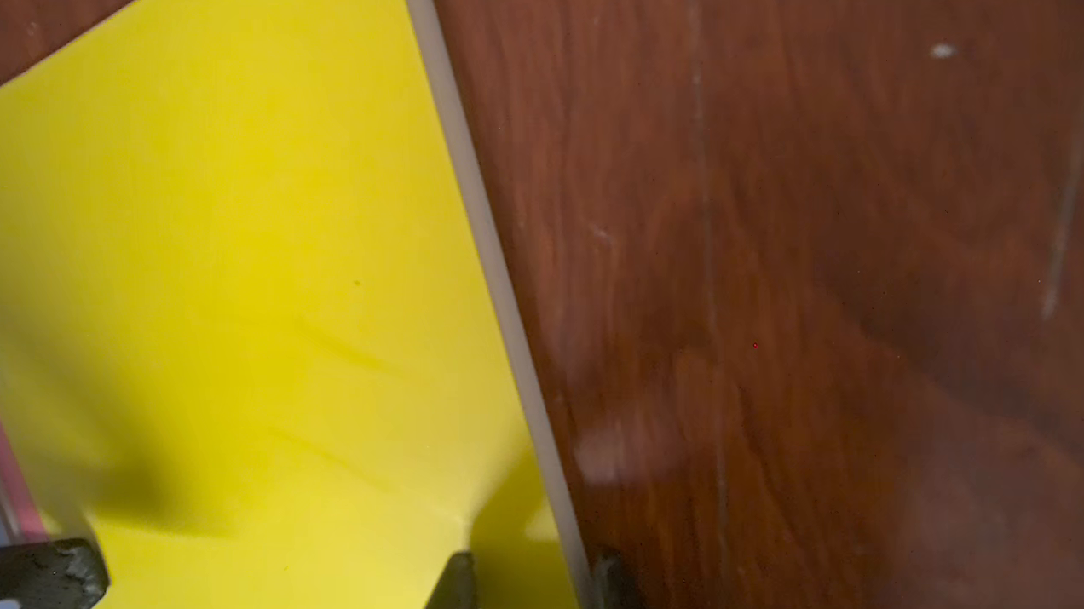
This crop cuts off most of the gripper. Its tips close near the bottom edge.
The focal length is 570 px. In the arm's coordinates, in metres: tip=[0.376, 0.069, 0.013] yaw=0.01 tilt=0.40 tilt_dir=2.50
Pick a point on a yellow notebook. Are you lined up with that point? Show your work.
Yellow notebook: pixel (200, 237)
Spot straight below the gripper: (549, 591)
Offset right in the picture ~ -0.066 m
Offset up in the picture ~ 0.052 m
Picture right, in the arm's axes = (cos(yaw), sin(yaw)) = (cos(0.01), sin(0.01)) = (1.000, 0.010)
Picture up, in the arm's axes = (-sin(yaw), cos(yaw)) = (-0.010, 1.000)
Move = offset right * picture right + offset up * picture up = -0.066 * (1.000, 0.010) + 0.052 * (-0.010, 1.000) = (-0.067, 0.051) m
Goal = tip + move = (0.376, 0.069) + (-0.067, 0.051) = (0.309, 0.120) m
Distance to move = sqrt((-0.067)**2 + 0.051**2) = 0.084 m
Lined up (within 0.02 m)? 0.084 >= 0.02, so no
